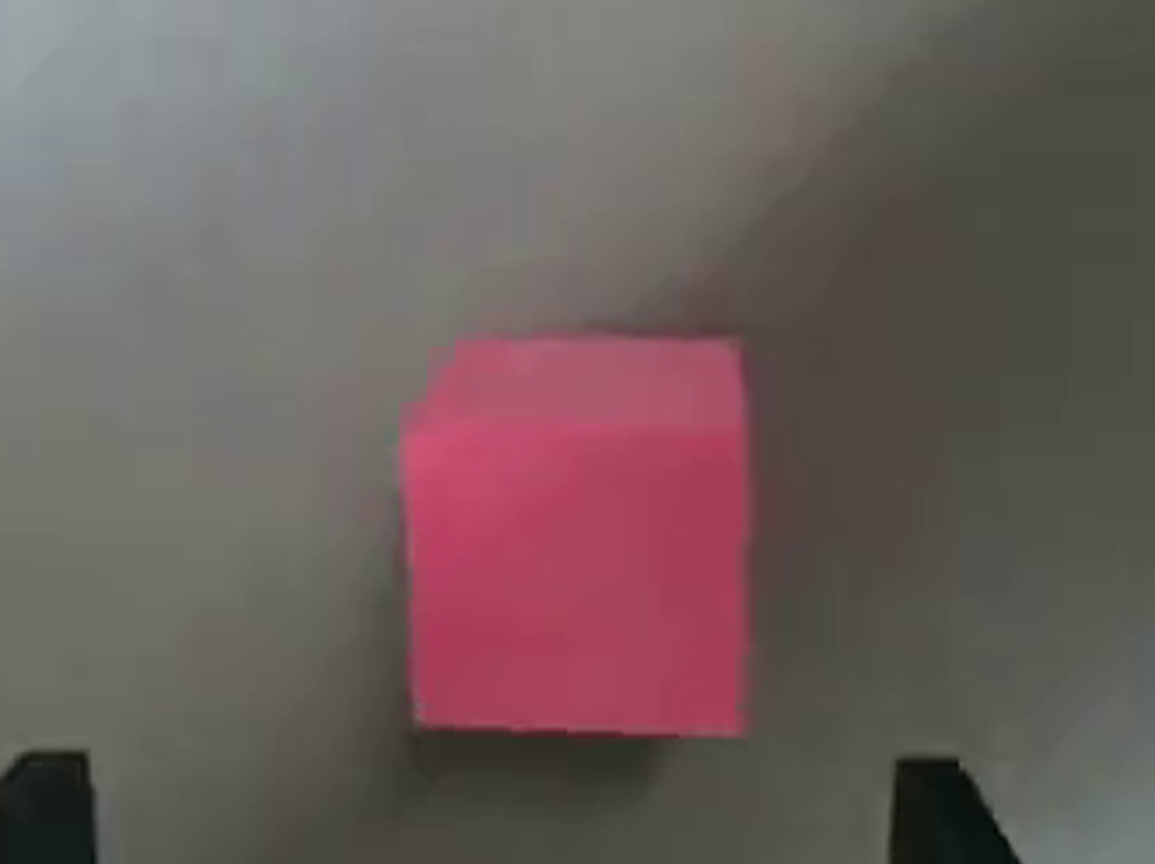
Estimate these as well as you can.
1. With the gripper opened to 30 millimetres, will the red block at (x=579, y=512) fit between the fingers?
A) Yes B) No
B
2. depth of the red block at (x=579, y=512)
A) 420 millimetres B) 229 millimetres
B
